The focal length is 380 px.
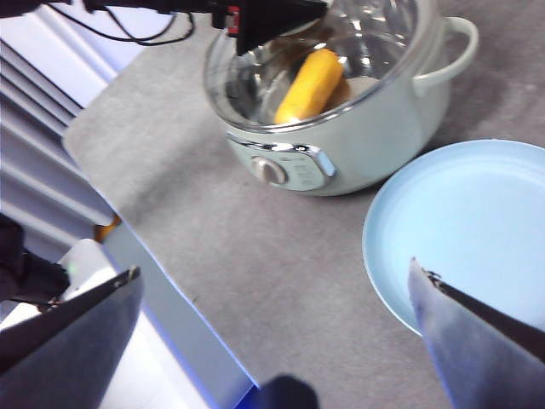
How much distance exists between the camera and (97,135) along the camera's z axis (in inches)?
28.36

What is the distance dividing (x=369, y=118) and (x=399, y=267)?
0.143 m

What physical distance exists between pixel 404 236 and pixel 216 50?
11.65 inches

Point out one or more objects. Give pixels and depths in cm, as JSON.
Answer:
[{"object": "yellow corn", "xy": [308, 85], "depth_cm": 41.7}, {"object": "steamer", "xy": [341, 145], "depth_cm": 34.3}, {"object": "plate", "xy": [468, 221], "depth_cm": 35.8}]

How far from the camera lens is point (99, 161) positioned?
26.53 inches

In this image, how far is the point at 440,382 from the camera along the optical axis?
0.312 m

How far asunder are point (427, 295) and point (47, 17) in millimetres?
1371

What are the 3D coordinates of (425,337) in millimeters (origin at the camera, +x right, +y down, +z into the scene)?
(45, 42, 120)

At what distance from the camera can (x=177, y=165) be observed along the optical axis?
58.1cm

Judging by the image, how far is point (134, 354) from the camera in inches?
17.98

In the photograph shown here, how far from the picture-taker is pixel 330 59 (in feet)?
1.383

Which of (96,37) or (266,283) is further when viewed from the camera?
(96,37)

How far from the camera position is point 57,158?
1424 mm

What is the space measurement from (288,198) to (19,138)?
4.074 ft

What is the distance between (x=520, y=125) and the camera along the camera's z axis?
0.387 meters

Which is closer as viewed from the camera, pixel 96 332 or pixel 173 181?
pixel 96 332

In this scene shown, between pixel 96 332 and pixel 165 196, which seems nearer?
pixel 96 332

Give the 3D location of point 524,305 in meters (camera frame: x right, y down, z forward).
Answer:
(0.197, 0.082, 0.309)
